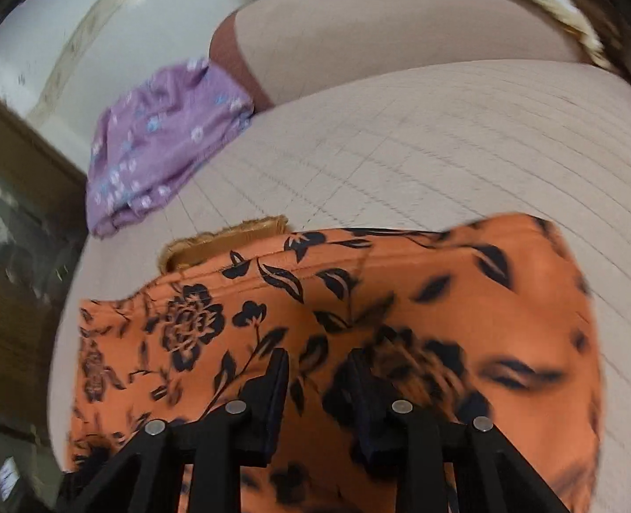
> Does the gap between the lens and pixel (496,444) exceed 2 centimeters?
yes
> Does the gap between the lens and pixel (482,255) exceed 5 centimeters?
yes
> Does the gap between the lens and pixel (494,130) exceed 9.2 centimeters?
yes
